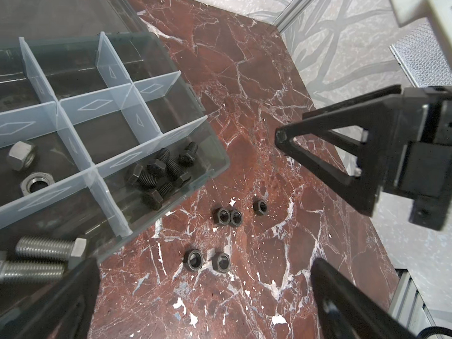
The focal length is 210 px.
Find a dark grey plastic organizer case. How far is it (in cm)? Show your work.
Location: (95, 97)
Edge pixels: (59, 39), (70, 233)
Apparent span = √((70 − 59)² + (233 − 39)²) = 194 px
Real span ≈ 18.0 cm
Depth = focal length × real span ÷ apparent span = 210 × 18.0 ÷ 194 = 19.5 cm
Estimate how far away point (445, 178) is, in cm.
10.7
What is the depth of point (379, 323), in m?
0.060
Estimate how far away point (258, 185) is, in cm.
35.7
